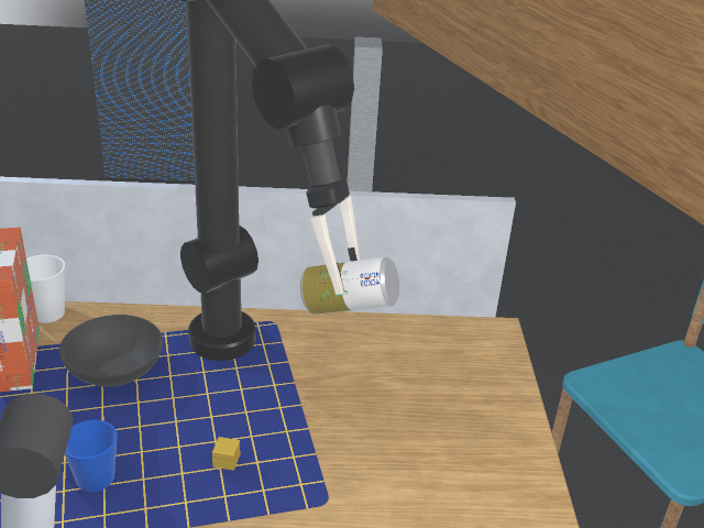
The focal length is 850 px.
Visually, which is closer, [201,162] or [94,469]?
[94,469]

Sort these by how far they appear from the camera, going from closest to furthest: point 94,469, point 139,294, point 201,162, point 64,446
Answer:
point 64,446
point 94,469
point 201,162
point 139,294

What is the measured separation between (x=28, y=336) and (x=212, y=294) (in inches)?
12.00

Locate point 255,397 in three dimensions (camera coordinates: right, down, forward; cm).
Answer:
(-15.8, 21.9, 138.7)

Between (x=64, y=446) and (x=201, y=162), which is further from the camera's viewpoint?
(x=201, y=162)

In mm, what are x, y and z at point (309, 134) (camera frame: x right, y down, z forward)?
(-53, -162, 1065)

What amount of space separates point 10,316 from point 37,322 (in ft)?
0.663

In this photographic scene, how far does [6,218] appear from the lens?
5.675 ft

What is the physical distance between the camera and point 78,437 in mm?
1211

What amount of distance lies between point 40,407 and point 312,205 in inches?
18.55

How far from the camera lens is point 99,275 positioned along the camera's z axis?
5.932 ft

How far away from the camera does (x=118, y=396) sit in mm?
1372

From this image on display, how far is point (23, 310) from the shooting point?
53.18 inches

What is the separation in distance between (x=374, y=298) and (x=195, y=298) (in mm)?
824

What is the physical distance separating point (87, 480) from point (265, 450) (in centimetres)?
26.2

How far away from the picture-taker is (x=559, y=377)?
2.801 meters

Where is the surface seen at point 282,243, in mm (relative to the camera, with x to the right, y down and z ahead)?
(-146, -43, 1769)

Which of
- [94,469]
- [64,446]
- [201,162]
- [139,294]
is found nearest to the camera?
[64,446]

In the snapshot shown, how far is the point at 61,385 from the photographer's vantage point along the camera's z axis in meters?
1.386

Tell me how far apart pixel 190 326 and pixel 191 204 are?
332mm

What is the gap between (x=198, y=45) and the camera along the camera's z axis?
1180 mm

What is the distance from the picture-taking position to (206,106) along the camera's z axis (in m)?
1.227
